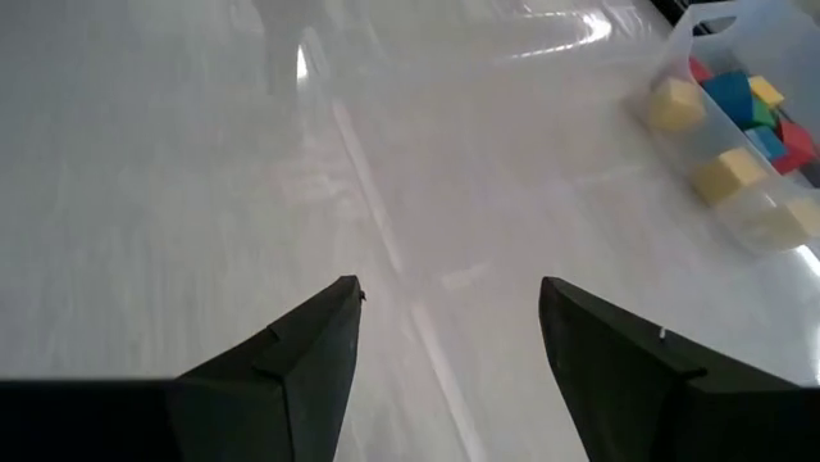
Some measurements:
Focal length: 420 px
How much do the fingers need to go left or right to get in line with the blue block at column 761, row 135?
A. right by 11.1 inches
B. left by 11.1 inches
A
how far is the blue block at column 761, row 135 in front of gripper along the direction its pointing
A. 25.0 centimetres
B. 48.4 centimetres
A
